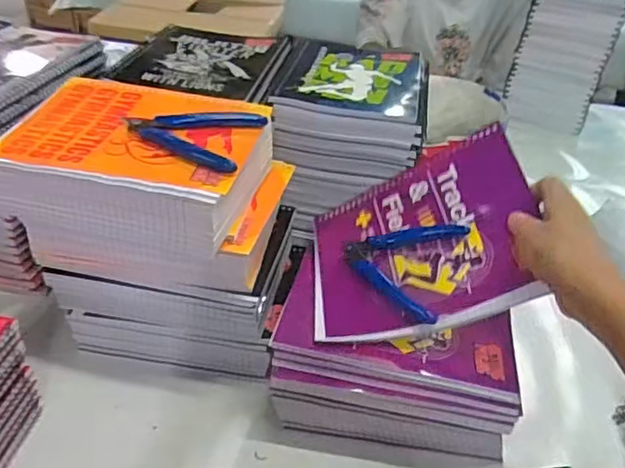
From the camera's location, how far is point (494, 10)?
4.197ft

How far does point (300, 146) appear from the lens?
58.4 centimetres

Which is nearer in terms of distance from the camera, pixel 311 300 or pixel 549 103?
pixel 311 300

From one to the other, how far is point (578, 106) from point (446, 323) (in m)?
0.755

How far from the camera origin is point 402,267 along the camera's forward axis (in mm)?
499

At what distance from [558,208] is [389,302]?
0.153 m

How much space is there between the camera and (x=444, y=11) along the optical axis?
4.187 ft

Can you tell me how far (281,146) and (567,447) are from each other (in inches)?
15.41

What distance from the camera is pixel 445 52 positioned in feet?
4.370

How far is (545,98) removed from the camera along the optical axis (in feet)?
3.444

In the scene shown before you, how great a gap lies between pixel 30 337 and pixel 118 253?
0.172 meters

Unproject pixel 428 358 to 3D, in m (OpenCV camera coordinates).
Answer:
(0.094, 0.101, 0.468)

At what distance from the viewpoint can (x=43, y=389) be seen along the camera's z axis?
0.528 m

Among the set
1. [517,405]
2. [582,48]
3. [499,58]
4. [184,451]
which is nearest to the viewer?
[517,405]

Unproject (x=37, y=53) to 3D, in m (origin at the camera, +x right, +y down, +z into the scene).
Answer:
(-0.286, -0.188, 0.599)

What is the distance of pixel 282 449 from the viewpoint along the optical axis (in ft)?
1.667

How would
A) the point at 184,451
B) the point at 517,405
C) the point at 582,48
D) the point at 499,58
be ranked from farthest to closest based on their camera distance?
the point at 499,58, the point at 582,48, the point at 184,451, the point at 517,405

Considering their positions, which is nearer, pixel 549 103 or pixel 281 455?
pixel 281 455

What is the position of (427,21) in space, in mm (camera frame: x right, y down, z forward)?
(255, -471, 1277)

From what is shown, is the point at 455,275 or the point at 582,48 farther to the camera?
the point at 582,48

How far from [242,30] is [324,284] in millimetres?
1074

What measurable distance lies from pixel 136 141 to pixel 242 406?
259 millimetres

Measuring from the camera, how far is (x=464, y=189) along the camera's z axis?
19.38 inches
